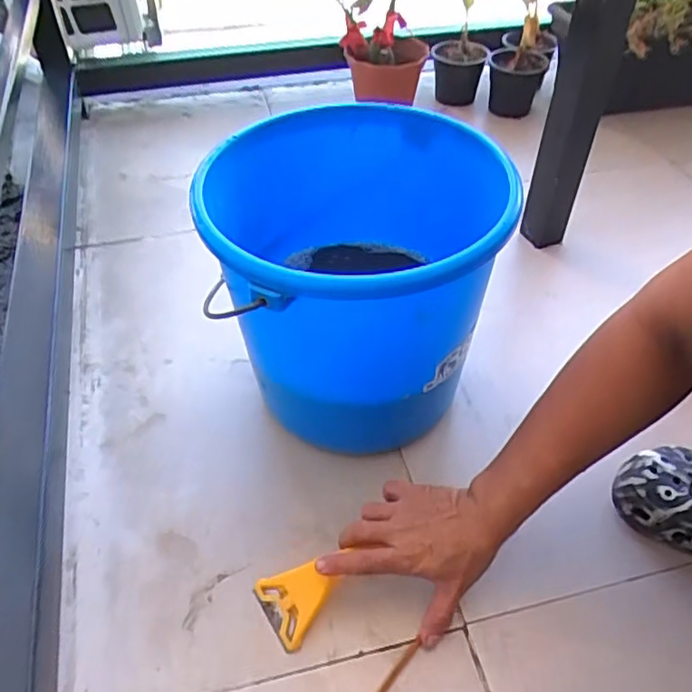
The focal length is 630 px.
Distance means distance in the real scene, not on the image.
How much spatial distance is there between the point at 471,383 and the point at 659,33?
0.63m

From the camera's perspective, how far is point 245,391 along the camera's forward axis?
68.3cm

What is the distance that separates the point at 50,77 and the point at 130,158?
0.552ft

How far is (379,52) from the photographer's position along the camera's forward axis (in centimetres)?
104.0

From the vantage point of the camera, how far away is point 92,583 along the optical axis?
53.3cm

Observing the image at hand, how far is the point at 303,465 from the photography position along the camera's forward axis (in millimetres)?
631

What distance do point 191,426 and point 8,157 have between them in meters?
0.81

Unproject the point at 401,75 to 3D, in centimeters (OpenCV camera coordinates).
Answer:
(8.8, -42.8, 99.0)

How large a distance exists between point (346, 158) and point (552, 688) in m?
0.51

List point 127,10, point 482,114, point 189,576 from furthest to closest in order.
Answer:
1. point 127,10
2. point 482,114
3. point 189,576

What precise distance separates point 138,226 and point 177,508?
463 millimetres

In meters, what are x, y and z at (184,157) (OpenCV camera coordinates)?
(-0.296, -0.346, 1.144)

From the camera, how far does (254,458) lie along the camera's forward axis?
635 mm

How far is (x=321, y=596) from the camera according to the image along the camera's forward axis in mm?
507

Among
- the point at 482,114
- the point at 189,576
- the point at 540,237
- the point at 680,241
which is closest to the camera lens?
the point at 189,576

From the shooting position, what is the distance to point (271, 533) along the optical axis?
0.58 metres

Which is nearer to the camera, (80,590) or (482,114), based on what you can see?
(80,590)

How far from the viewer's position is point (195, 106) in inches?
42.60

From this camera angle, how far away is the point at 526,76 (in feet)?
3.59

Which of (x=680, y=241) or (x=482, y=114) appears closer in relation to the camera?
(x=680, y=241)

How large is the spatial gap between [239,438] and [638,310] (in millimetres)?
396

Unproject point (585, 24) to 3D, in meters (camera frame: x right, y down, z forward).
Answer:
(0.249, -0.334, 0.649)

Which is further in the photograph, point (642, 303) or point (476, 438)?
point (476, 438)
